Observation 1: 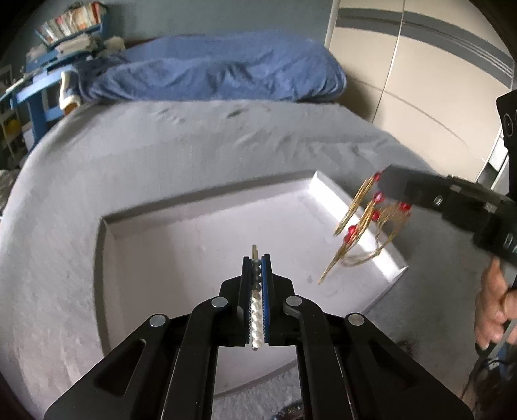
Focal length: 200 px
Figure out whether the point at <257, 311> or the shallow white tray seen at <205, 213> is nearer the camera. That's the point at <257, 311>.
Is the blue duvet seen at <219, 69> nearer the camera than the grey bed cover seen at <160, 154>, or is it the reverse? Should be the grey bed cover.
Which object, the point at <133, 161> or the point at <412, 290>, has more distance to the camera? The point at <133, 161> is deeper.
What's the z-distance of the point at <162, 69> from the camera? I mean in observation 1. Approximately 64.1 cm.
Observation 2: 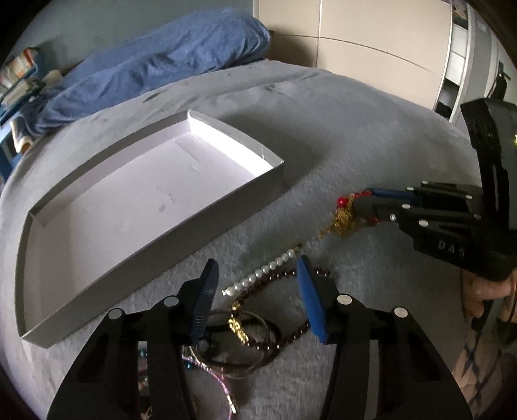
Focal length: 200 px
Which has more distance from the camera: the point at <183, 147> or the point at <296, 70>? That would be the point at <296, 70>.
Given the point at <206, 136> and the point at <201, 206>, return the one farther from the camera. That would be the point at <206, 136>.
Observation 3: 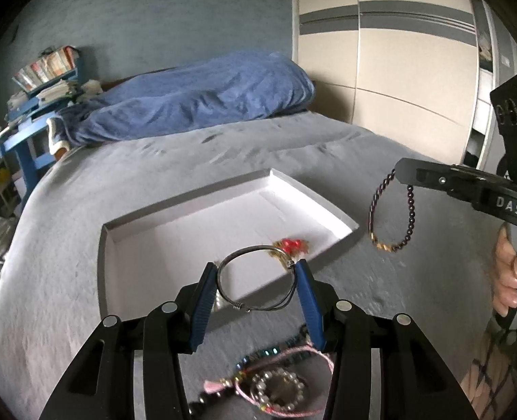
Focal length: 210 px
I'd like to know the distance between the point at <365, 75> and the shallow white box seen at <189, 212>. Just about 151.7 cm.
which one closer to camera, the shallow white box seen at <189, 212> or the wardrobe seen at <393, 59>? The shallow white box is closer to the camera.
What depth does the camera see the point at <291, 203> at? 33.2 cm.
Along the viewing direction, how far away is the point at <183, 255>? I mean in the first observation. I'd estimate 19.3 cm.
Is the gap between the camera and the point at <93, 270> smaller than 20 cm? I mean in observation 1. yes
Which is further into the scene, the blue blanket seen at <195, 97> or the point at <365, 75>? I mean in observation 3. Probably the point at <365, 75>.
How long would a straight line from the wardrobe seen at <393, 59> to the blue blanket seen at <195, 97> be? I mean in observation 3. That's roughly 121.9 cm.
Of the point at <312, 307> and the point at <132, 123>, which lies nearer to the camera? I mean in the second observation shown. The point at <312, 307> is nearer.
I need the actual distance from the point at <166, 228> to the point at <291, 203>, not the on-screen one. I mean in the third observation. It comes to 19.6 cm.
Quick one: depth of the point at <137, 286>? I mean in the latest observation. Roughly 19.9 cm from the viewpoint.
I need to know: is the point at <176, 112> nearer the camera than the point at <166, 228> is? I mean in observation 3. no
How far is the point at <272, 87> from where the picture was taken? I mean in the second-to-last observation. Roughly 43.6 cm.
